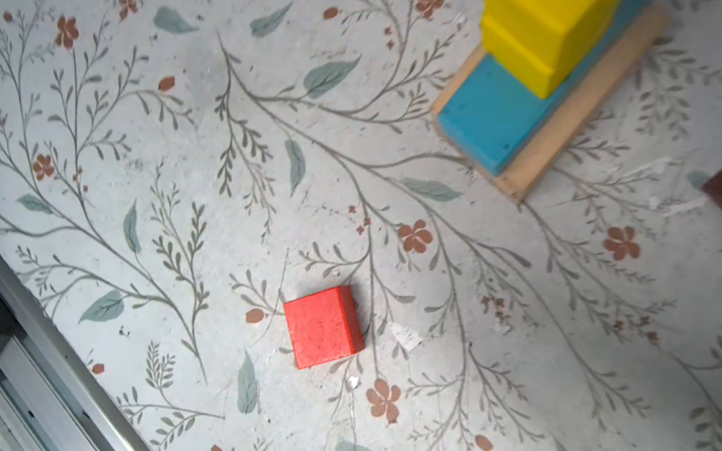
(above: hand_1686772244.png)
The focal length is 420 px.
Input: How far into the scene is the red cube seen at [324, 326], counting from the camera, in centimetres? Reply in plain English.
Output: Depth: 19.1 cm.
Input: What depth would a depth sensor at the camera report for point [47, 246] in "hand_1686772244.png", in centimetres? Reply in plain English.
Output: It's 26.9 cm away.
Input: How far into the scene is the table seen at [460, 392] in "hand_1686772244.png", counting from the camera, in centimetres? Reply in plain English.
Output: The camera is 18.2 cm from the table seen at [460, 392] in "hand_1686772244.png".
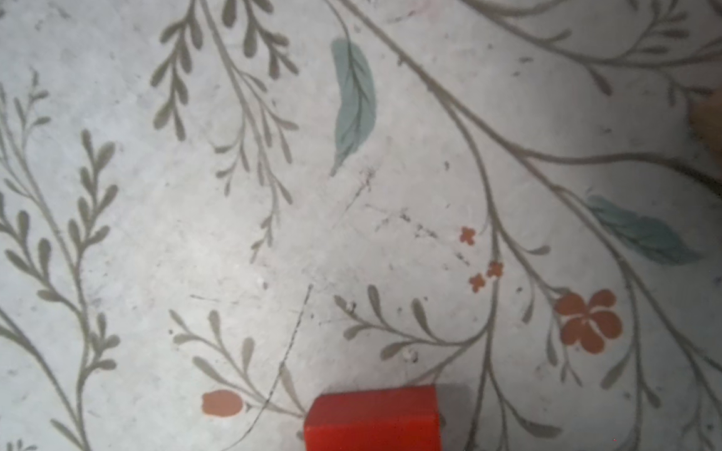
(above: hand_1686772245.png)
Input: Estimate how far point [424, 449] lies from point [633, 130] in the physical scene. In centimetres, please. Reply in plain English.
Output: They're about 7.9 cm apart.
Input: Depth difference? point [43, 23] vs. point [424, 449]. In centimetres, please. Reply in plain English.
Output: Just about 2.1 cm.
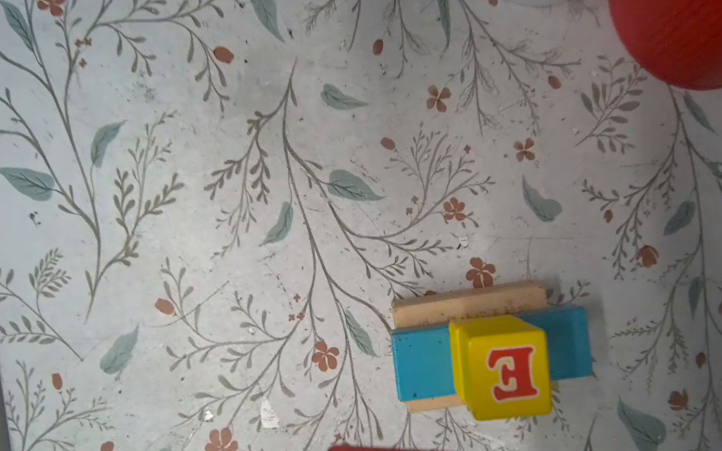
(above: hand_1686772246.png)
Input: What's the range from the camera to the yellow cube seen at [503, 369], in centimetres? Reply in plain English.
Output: The depth is 14.4 cm.
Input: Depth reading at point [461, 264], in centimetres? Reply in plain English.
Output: About 23.0 cm from the camera.
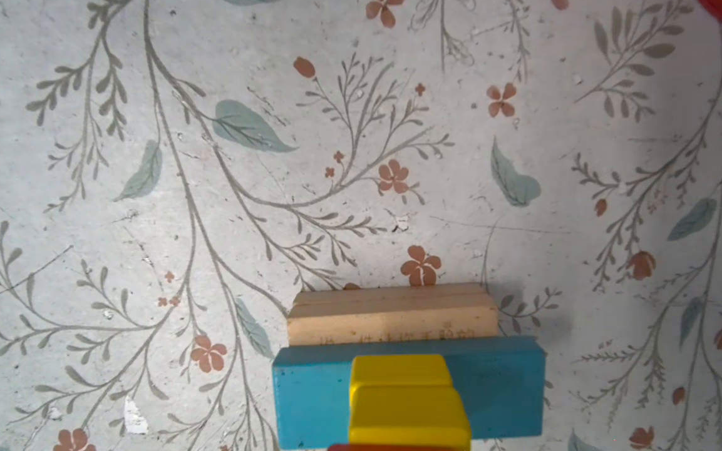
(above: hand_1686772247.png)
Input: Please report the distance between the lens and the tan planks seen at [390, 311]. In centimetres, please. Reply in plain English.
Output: The depth is 14.7 cm.
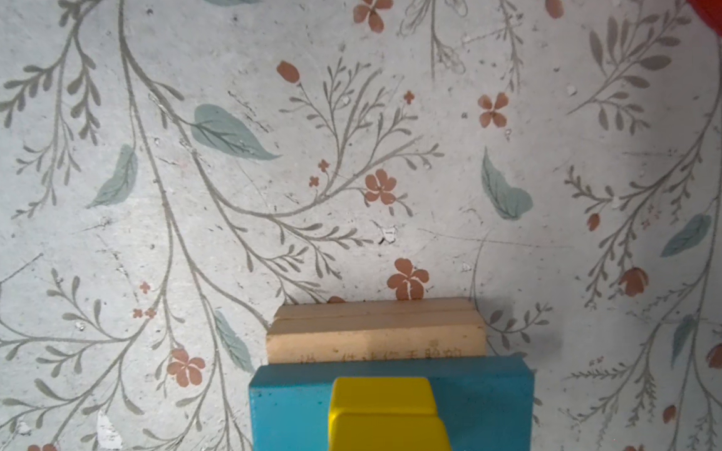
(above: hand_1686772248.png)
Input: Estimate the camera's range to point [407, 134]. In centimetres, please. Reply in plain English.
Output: Somewhere near 16.1 cm.
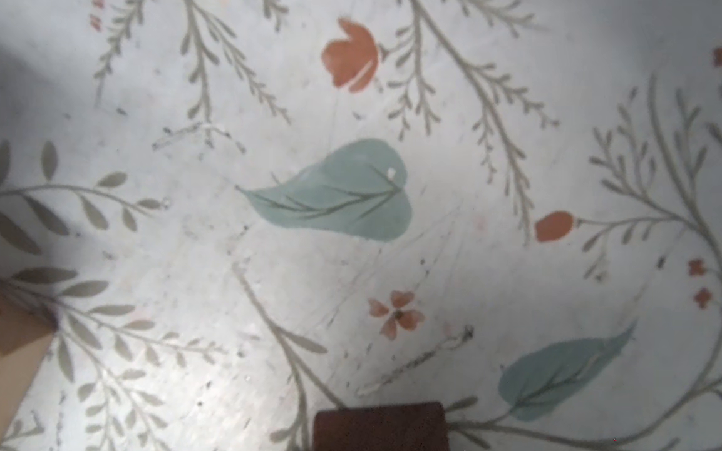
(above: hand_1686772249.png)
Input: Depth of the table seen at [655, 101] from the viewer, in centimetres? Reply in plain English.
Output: It's 8.5 cm away.
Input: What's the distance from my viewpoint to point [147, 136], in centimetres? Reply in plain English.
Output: Estimated at 9.0 cm.
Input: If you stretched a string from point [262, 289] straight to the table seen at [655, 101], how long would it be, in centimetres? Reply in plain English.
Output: They're about 8.9 cm apart.
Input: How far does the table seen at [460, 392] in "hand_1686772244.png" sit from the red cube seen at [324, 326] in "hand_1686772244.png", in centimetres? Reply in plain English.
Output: Around 6.8 cm, point to point.
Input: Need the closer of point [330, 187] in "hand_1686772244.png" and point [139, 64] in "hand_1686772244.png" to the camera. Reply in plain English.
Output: Point [330, 187] in "hand_1686772244.png" is closer to the camera.
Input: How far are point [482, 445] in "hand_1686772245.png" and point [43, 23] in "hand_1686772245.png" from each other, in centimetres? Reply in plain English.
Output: I'd say 13.8 cm.
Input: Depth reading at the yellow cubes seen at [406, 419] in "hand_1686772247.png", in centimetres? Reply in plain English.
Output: The camera is 9.7 cm from the yellow cubes seen at [406, 419] in "hand_1686772247.png".
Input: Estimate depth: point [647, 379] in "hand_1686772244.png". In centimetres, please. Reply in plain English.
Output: Approximately 15.9 cm.
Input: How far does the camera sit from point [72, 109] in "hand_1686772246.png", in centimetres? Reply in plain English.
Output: Around 25.0 cm.
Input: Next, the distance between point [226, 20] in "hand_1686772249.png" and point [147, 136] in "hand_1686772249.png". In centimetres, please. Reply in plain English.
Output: It comes to 2.7 cm.
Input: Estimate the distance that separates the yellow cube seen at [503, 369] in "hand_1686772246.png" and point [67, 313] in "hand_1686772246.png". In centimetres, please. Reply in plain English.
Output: They're about 23.3 cm apart.
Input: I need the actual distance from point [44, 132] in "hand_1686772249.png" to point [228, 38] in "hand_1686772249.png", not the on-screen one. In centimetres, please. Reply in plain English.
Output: 4.1 cm
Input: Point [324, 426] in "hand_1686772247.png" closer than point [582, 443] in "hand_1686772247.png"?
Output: yes
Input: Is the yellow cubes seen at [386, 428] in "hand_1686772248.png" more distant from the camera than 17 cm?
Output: no
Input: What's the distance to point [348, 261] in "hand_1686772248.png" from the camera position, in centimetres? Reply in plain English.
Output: It's about 16.7 cm away.
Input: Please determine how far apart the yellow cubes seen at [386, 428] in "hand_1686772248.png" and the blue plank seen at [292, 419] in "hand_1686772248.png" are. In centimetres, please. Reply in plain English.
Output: ~4.1 cm
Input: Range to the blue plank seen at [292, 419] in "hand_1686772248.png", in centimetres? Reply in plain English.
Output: Somewhere near 12.8 cm.
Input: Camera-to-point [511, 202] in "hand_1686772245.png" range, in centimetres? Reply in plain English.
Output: The camera is 9.5 cm from point [511, 202] in "hand_1686772245.png".
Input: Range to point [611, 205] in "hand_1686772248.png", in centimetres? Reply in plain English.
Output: 16.2 cm.
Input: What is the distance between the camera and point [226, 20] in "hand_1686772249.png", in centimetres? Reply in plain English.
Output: Estimated at 8.8 cm.
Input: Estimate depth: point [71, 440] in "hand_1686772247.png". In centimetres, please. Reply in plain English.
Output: Around 18.6 cm.
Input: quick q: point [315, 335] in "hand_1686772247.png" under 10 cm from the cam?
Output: no
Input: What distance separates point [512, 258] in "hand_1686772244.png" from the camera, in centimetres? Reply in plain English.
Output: Looks like 18.3 cm.
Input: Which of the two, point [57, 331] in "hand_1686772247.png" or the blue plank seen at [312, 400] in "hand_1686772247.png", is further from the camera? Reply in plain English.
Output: Point [57, 331] in "hand_1686772247.png".
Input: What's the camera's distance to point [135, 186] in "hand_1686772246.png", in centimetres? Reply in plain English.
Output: Around 24.5 cm.
